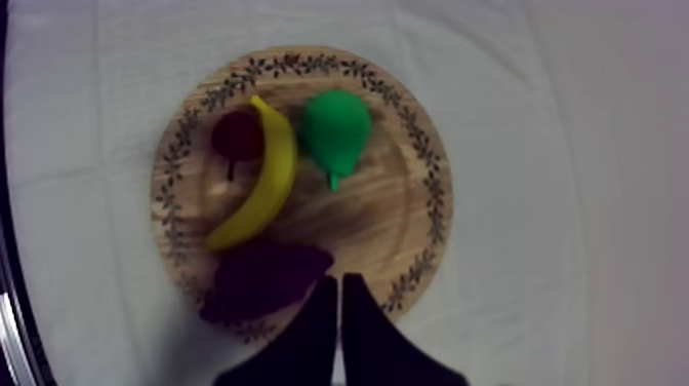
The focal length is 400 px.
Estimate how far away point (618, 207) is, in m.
0.437
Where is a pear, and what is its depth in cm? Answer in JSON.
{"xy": [334, 131], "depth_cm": 35.5}
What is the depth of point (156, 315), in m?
0.341
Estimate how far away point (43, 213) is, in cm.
30.8
